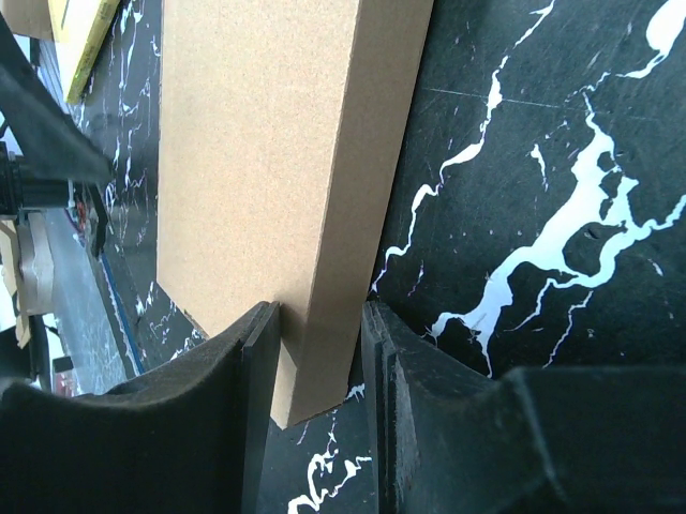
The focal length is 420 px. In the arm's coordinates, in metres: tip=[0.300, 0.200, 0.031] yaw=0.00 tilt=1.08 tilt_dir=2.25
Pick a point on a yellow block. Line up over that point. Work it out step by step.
Yellow block: pixel (81, 21)
Where the gripper would land: (320, 308)
Gap right in the image ≈ -0.333 m
Gap up in the image ≈ 0.199 m
Image right, in the arm's axes = (cos(yaw), sin(yaw)) = (cos(0.00), sin(0.00)) = (1.000, 0.000)
Image up, in the arm's axes = (-sin(yaw), cos(yaw)) = (0.000, 1.000)
Move = gap right * image right + gap up * image up = -0.333 * (1.000, 0.000) + 0.199 * (0.000, 1.000) = (-0.333, 0.199) m
New position = tip + move = (0.300, 0.200) + (-0.333, 0.199) = (-0.033, 0.399) m
Distance to move = sqrt((-0.333)^2 + 0.199^2) = 0.388 m
Lined up before moving (within 0.02 m)? 0.388 >= 0.02, so no
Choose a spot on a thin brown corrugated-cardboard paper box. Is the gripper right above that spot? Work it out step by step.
Thin brown corrugated-cardboard paper box: pixel (286, 93)
Where the gripper would land: (320, 308)
Gap right in the image ≈ 0.000 m
Gap up in the image ≈ 0.071 m
Image right, in the arm's axes = (cos(yaw), sin(yaw)) = (cos(0.00), sin(0.00)) = (1.000, 0.000)
Image up, in the arm's axes = (-sin(yaw), cos(yaw)) = (0.000, 1.000)
Move = gap right * image right + gap up * image up = 0.000 * (1.000, 0.000) + 0.071 * (0.000, 1.000) = (0.000, 0.071) m
New position = tip + move = (0.300, 0.200) + (0.000, 0.071) = (0.300, 0.271) m
Distance to move = sqrt(0.000^2 + 0.071^2) = 0.071 m
Lined up (within 0.02 m)? 0.071 >= 0.02, so no
